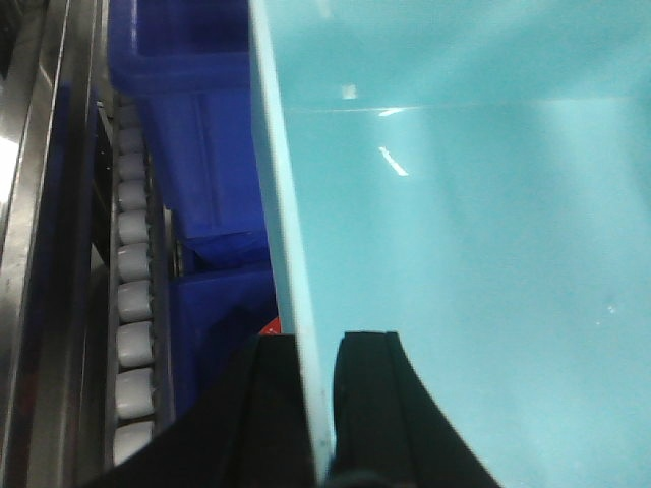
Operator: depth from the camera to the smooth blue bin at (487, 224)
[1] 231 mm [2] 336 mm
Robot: [1]
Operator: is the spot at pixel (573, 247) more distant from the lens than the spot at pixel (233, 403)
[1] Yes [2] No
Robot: [1]
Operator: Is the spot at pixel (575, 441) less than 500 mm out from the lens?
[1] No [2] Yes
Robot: [2]
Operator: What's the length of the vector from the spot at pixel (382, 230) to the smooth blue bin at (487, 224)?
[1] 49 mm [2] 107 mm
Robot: [1]
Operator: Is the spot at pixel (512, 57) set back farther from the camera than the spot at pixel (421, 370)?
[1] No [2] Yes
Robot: [2]
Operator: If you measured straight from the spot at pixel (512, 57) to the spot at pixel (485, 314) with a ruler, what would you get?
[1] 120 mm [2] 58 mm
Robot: [1]
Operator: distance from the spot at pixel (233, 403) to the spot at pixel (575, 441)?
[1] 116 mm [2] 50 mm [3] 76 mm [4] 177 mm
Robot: [4]
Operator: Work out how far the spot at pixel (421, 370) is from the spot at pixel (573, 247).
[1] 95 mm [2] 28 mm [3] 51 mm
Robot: [1]
